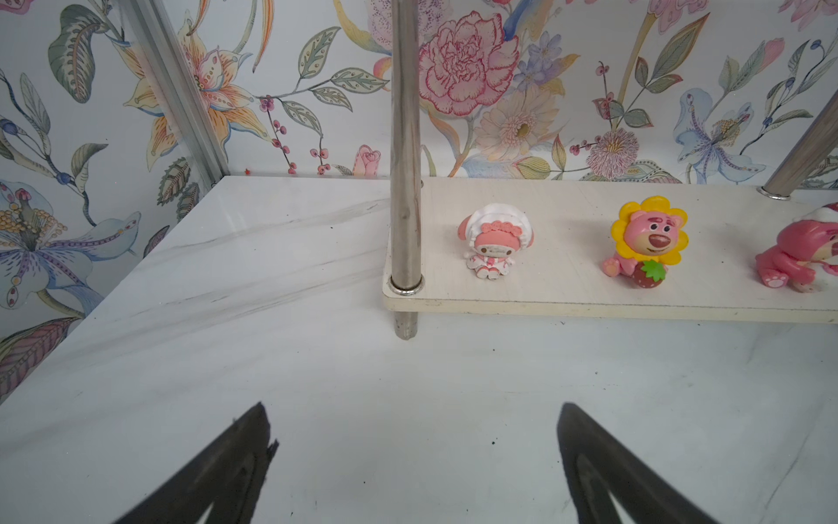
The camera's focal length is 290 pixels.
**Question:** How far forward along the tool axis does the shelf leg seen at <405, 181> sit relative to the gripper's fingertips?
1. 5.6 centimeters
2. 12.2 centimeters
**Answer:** 2

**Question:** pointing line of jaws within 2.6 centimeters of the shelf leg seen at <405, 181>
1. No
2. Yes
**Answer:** 1

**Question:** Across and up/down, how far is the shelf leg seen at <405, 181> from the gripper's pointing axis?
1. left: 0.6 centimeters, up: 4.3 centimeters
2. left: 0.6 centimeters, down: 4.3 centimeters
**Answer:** 1

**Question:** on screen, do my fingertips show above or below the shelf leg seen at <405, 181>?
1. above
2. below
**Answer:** 2

